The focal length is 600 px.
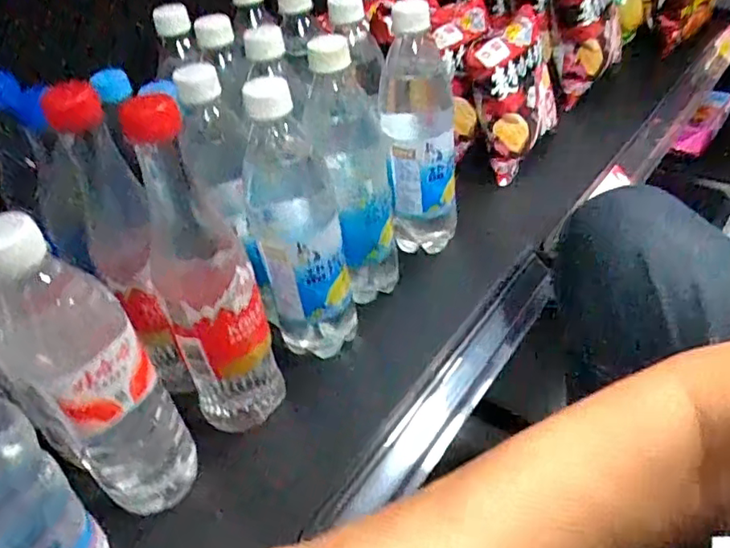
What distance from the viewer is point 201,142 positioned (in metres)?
0.432

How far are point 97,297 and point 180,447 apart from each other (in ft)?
0.538

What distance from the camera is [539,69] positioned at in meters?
0.648

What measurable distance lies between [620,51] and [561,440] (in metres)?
0.671

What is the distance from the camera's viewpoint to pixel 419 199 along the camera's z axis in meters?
0.543

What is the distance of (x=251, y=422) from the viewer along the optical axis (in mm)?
466

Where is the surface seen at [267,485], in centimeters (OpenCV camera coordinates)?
(-7.7, 16.7, 47.3)

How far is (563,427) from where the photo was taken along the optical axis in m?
0.291

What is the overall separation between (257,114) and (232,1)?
237 millimetres

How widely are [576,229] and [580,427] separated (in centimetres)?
27.1

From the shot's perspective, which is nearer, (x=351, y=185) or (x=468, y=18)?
(x=351, y=185)

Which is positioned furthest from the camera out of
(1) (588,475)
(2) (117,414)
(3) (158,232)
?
(3) (158,232)

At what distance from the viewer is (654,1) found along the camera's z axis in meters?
0.856

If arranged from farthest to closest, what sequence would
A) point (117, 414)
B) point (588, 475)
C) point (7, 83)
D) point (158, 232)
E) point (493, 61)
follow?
point (493, 61)
point (7, 83)
point (158, 232)
point (117, 414)
point (588, 475)

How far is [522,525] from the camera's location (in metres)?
0.269

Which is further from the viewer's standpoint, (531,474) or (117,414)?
(117,414)

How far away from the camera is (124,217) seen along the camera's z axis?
392mm

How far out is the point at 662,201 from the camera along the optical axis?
1.603ft

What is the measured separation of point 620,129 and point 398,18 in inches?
16.97

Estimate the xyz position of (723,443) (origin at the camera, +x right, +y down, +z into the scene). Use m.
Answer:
(0.165, 0.078, 0.273)

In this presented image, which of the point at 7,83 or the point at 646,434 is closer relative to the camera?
the point at 646,434

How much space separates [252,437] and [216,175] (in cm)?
20.4

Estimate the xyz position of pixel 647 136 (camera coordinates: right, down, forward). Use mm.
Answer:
(355, -173, 745)
